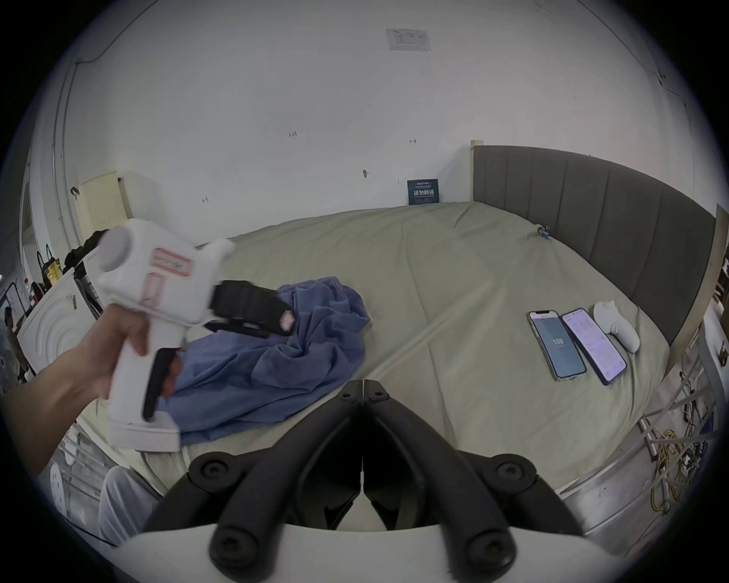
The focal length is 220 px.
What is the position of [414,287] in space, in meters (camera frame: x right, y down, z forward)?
(0.103, -0.010, 0.435)

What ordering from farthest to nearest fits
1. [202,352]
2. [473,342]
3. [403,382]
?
[202,352], [473,342], [403,382]

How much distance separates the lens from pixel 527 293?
358mm

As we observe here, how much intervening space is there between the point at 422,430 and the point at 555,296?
0.466 m

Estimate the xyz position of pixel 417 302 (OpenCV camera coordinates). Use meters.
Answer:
(0.098, 0.020, 0.395)

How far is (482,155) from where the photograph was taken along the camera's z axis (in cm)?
81.9

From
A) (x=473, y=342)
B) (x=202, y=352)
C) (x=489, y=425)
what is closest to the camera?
(x=489, y=425)

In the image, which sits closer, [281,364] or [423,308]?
[281,364]

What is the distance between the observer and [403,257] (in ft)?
1.779

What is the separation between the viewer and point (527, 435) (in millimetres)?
171

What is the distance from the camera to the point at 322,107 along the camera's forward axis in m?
0.819

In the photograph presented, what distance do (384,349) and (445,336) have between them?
0.327 feet

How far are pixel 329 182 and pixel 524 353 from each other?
113.0 cm

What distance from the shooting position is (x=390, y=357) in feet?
1.003

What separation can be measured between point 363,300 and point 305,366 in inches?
7.82

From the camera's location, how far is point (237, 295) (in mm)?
175

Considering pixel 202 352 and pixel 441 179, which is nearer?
pixel 202 352

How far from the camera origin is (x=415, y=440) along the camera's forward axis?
0.060 metres

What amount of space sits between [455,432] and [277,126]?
1.347m

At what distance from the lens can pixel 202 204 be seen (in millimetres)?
1035

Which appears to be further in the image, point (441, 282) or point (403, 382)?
point (441, 282)

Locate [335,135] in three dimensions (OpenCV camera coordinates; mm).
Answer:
(-151, -805, 915)

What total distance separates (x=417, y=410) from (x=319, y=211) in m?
1.127
